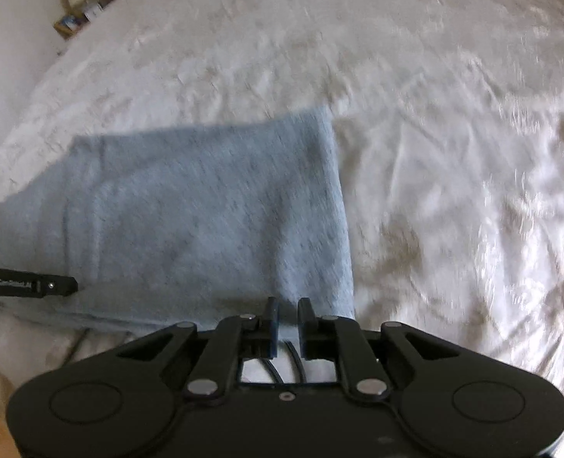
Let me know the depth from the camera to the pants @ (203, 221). 0.226 metres.
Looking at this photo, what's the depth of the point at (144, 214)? 0.240 metres.
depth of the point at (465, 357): 0.060 metres.
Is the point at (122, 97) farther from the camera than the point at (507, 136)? Yes.
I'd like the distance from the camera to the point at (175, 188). 0.242 metres.
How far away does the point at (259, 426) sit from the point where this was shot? 0.045 metres.
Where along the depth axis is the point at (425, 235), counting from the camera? 0.197 metres.
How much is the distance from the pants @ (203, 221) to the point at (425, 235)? 0.174 metres.
